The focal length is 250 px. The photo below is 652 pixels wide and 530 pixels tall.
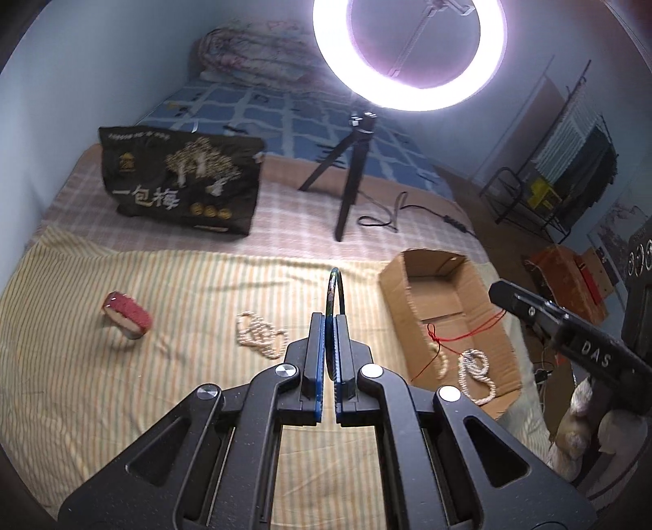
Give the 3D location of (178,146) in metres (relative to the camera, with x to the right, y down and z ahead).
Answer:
(-0.171, -0.127, 0.234)

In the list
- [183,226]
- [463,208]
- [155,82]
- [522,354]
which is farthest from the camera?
[463,208]

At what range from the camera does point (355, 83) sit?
25.3 centimetres

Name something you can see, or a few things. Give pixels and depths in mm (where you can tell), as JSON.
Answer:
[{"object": "ring light", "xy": [407, 53]}, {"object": "cardboard box", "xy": [393, 302], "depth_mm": 327}, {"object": "striped cloth", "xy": [196, 285], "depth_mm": 270}, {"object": "red watch", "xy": [126, 314], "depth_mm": 179}, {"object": "black bag", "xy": [179, 184], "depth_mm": 269}, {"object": "thin ring bangle", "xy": [334, 292]}]

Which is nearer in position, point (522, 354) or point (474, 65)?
point (474, 65)

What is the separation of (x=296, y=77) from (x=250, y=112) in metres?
0.371

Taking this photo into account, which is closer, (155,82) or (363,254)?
(363,254)

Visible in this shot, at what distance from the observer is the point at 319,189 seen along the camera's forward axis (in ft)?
1.559

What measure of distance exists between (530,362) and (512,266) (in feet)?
4.019

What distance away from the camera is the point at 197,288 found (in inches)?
10.58

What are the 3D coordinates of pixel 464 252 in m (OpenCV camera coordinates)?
(0.317, -0.009, 0.516)

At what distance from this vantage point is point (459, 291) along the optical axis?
1.315ft

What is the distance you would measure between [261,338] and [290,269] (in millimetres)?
105

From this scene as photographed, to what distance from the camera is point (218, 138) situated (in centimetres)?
23.6

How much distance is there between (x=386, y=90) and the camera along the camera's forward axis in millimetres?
266

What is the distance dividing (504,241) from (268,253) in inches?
70.09

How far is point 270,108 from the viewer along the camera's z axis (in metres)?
0.706

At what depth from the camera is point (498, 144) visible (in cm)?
164.0
